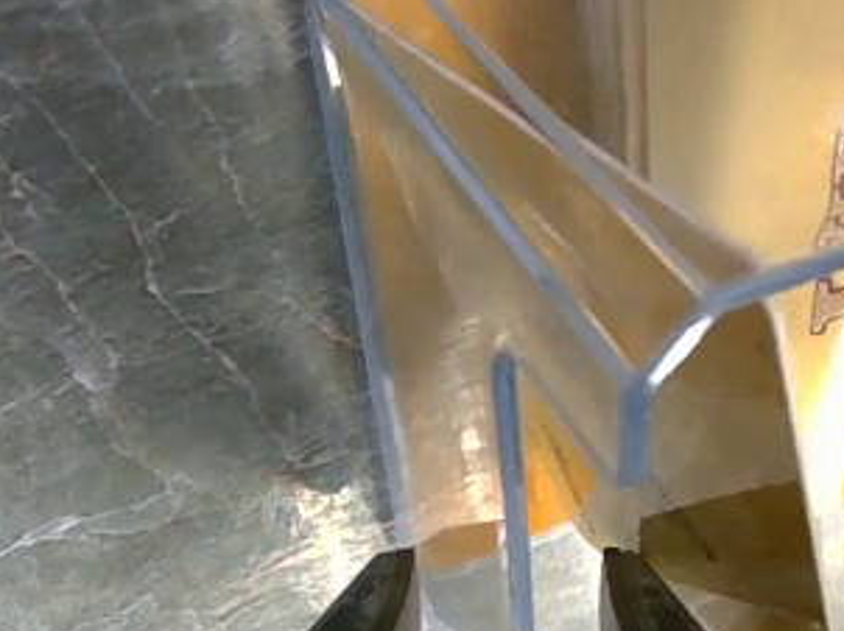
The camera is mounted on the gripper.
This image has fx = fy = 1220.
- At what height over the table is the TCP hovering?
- Approximately 1.7 centimetres
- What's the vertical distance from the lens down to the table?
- Approximately 10.4 centimetres
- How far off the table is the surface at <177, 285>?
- Approximately 0.0 centimetres
